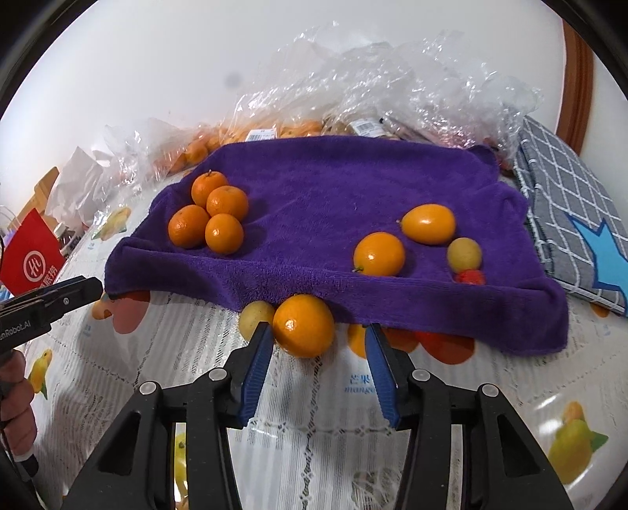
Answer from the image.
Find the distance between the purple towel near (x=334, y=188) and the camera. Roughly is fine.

236 millimeters

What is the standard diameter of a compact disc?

A standard compact disc is 12 centimetres in diameter.

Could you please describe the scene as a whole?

A purple towel lies on a table covered with a cloth printed with text and fruit, and small round fruits rest on and in front of it. Clear plastic bags, some with orange contents, are behind the towel, and a grey checked cloth with a blue star is on the right. The two jaws of a black gripper extend into the foreground, and part of a hand is visible on the left.

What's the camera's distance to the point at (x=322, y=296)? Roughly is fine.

130 millimeters

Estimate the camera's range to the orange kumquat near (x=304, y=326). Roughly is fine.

118 millimeters

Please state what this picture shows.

The picture shows a black gripper in front of a purple towel on which several small orange fruits are resting.

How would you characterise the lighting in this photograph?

Bright and fairly even.

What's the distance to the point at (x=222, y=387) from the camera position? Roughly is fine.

71 millimeters

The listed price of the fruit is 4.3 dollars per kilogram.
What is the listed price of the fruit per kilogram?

The listed price is 4.3 dollars per kilogram.

